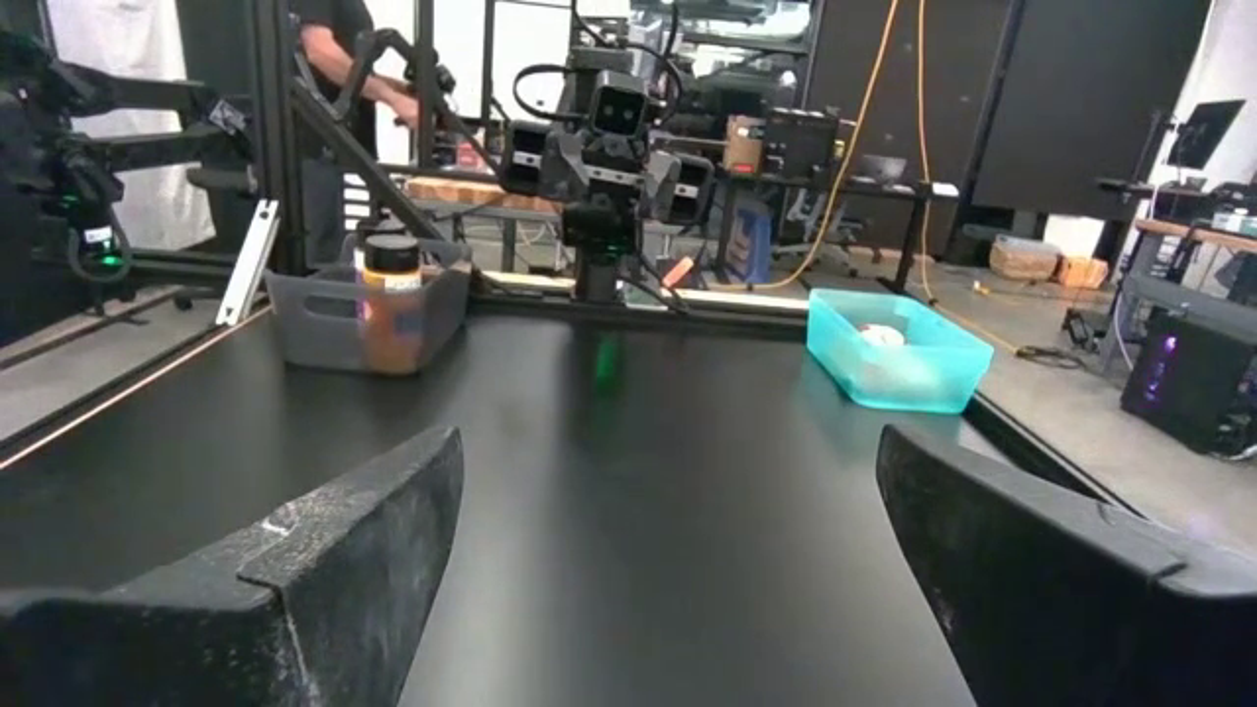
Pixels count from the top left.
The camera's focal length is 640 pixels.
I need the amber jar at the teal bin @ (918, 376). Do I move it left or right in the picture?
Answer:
Right.
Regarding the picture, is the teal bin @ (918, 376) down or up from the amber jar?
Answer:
Down.
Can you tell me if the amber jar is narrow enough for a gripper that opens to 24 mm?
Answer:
No.
